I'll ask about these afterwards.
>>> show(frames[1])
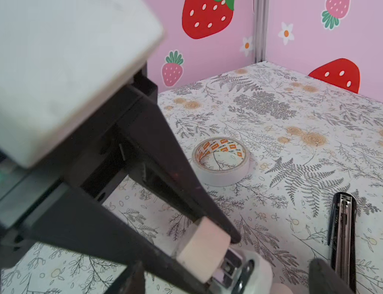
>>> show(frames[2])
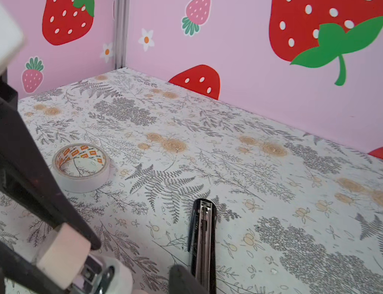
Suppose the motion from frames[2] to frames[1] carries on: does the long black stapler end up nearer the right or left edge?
right
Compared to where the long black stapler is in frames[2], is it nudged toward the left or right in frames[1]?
right
